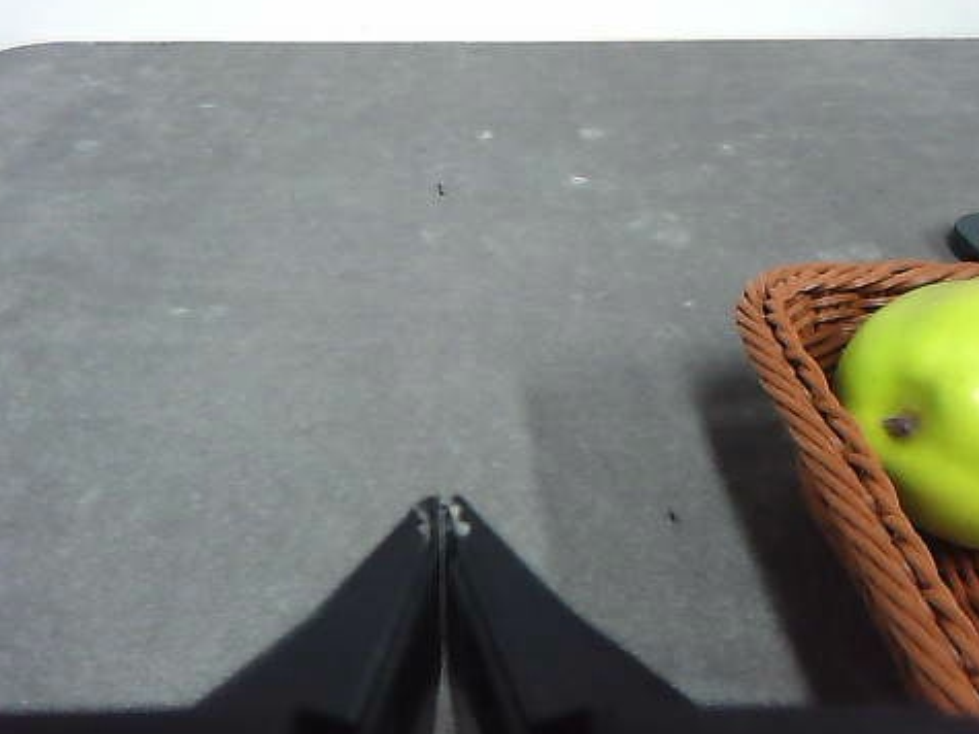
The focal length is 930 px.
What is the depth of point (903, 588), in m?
0.19
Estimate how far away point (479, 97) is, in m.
0.63
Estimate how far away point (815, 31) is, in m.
0.74
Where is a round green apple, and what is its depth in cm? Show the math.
Location: (959, 380)
Edges: (960, 281), (960, 543)
Size in the image = 543 - 281 = 262 px
Physical size ≈ 6.9 cm
Distance from the camera = focal length × physical size / size in the image = 930 × 6.9 / 262 = 24.5 cm
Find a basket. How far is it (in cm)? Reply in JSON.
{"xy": [965, 642], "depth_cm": 18.1}
